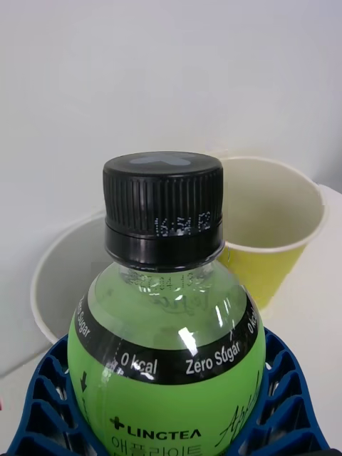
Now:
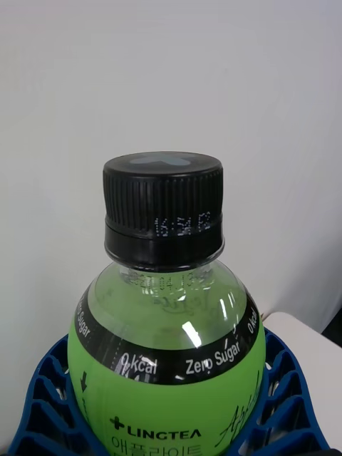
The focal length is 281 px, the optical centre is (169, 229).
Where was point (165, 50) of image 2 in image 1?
out of view
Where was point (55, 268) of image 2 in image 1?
[153, 63]
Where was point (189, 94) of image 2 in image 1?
out of view
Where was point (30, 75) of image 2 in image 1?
out of view
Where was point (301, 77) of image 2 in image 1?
out of view
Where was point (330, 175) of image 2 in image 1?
out of view
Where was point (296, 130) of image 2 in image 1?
out of view
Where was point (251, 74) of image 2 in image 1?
out of view
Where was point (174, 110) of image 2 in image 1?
out of view
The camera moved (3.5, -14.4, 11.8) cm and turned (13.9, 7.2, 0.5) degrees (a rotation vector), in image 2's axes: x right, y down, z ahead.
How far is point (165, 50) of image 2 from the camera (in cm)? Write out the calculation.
Same point in image 1: out of view, so can't triangulate
Estimated depth ≈ 22.0 cm
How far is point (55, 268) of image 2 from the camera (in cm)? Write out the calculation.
Same point in image 1: (153, 63)
Lens distortion: small
Without the rotation = (153, 63) rotated by (-13.9, -7.2, -0.5) degrees = (119, 144)
Parallax in y = 144 − 268 = -124 px
Pixels from centre = 144 − 229 = -85 px
Depth = (focal length × move down − pixels from centre × move ahead) ÷ parallax = (281 × (-14.4) − (-85) × 11.8) ÷ (-124) = (-4046.4 − (-1003)) ÷ (-124) = -3043.4 ÷ (-124) = 24.5 cm
